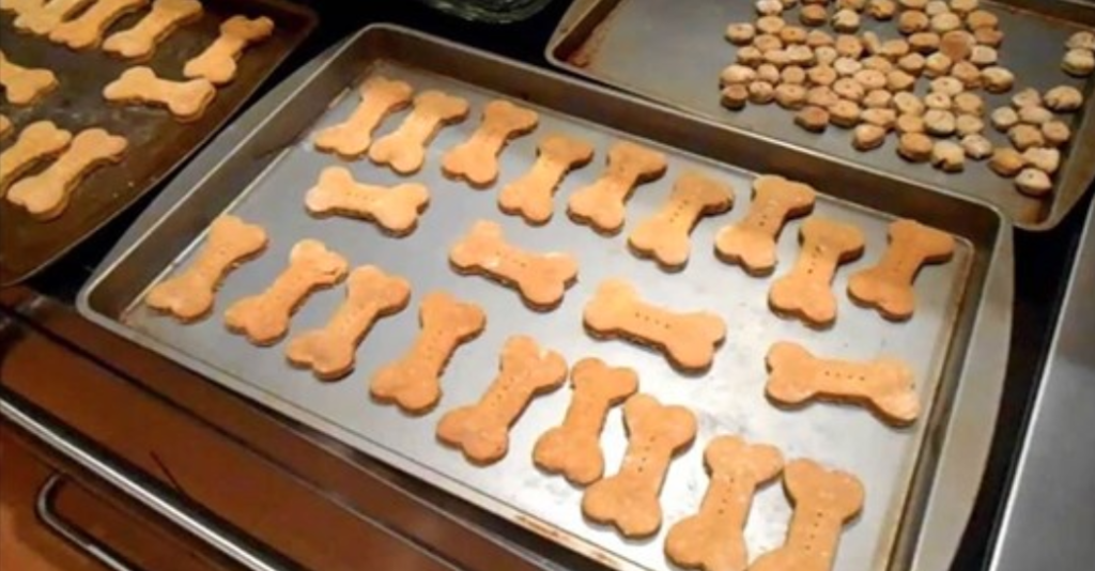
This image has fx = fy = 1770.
Input: Checking: how far is the unbaked dog treat near [653, 325] from my camera right now, in centimetres?
Output: I'd say 103.3 cm.
Input: Along the viewing direction, how far away is the bone-shaped dog treat near [842, 382], in centimetres?
Output: Approximately 99.3 cm.
Input: Of point [371, 113] and point [988, 403], which lies nearer to the camera?
Output: I'd say point [988, 403].
Input: From where this photo was taken, how far away is point [846, 380], in centimetres?
Output: Looks like 99.4 cm.
Input: Where along the depth axis is point [533, 61], counting from the camera, in centimetres?
Output: Depth: 118.8 cm.
